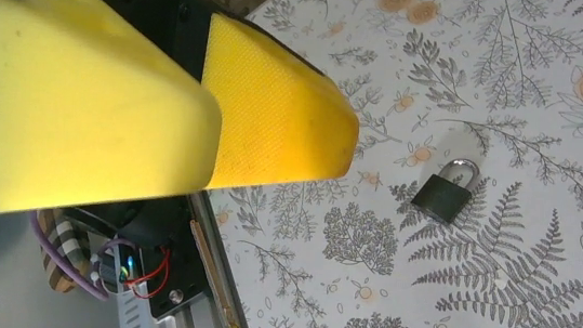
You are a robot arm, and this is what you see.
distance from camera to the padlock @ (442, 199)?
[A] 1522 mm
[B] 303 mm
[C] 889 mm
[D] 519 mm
B
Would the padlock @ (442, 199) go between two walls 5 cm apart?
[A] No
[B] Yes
B
